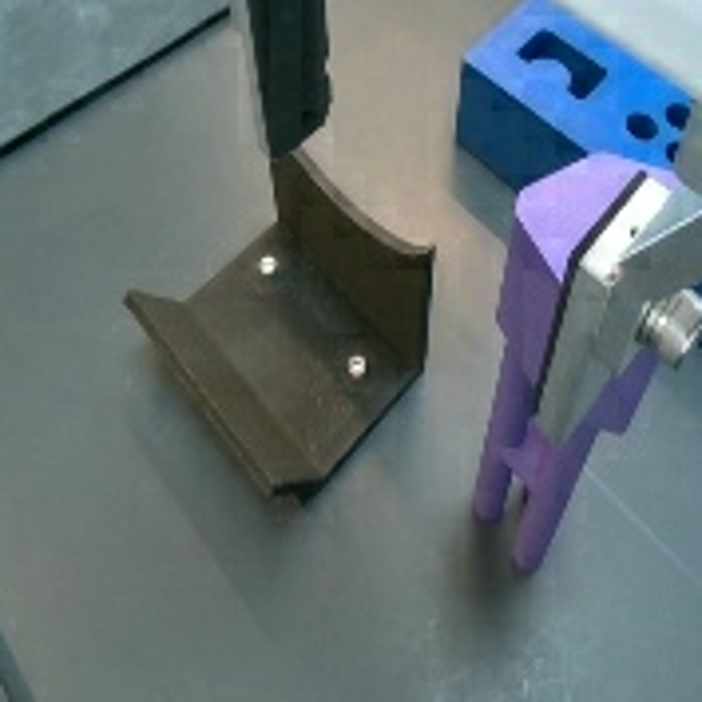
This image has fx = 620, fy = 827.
**Depth comparison between pixel column 569, row 537 and pixel column 77, row 73: which is farther?**
Pixel column 77, row 73.

**Depth comparison between pixel column 557, row 101 and pixel column 77, row 120: which is farther?**
Pixel column 77, row 120.

**What's the depth to pixel column 343, row 136?**
42.8 centimetres.

